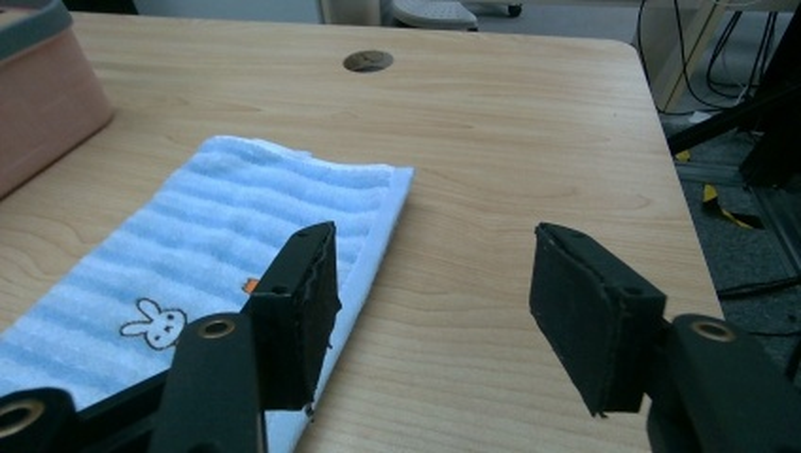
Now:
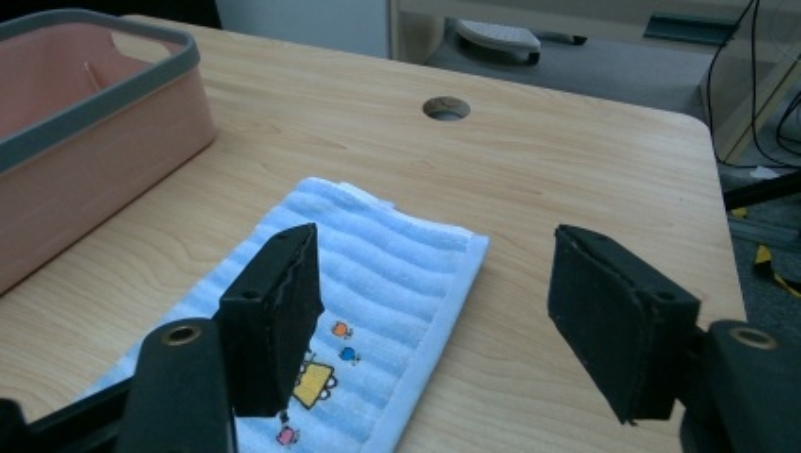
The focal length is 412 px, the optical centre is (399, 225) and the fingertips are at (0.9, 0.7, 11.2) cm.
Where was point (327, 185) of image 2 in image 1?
[233, 141]
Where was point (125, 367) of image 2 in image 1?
out of view
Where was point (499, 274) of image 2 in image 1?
[431, 209]
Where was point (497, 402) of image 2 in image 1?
[436, 338]
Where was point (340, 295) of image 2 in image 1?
[251, 250]
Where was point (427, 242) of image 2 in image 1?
[348, 184]
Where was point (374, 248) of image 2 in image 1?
[290, 198]
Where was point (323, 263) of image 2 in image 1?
[231, 220]
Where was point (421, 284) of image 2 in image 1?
[343, 227]
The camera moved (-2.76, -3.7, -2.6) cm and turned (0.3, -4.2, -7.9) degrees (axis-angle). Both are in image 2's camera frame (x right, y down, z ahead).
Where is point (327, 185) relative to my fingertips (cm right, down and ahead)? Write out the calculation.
Match in image 1: (233, 141)
Lens distortion: small
Corrected for the turn = (233, 141) rotated by (-0.3, 4.2, 7.9) degrees = (280, 126)
Parallax in y = 126 - 185 = -59 px
Pixels from centre = 126 - 225 = -99 px
Depth = (focal length × move down - pixels from centre × move ahead) / parallax = (412 × (-3.7) - (-99) × (-2.6)) / (-59) = (-1524.4 - 257.4) / (-59) = -1781.8 / (-59) = 30.2 cm
Right of the camera = (x - centre x) × depth / focal length = (327 - 399) × 30.2 / 412 = -5.3 cm
Down from the camera = (y - centre y) × depth / focal length = (185 - 225) × 30.2 / 412 = -2.9 cm
Offset = (right, down, depth) - fingertips = (-5.3, -2.9, 30.2) - (0.9, 0.7, 11.2) = (-6.2, -3.6, 19.0) cm
Between the fingers? no
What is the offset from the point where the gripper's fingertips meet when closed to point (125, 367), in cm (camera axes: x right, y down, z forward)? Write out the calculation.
Match in image 1: out of view, so can't triangulate
Depth ≈ 21.1 cm
Right of the camera ≈ -14.2 cm
Down from the camera ≈ 7.3 cm
Offset = (right, down, depth) - fingertips = (-14.2, 7.3, 21.1) - (0.9, 0.7, 11.2) = (-15.1, 6.6, 9.9) cm
Between the fingers? no
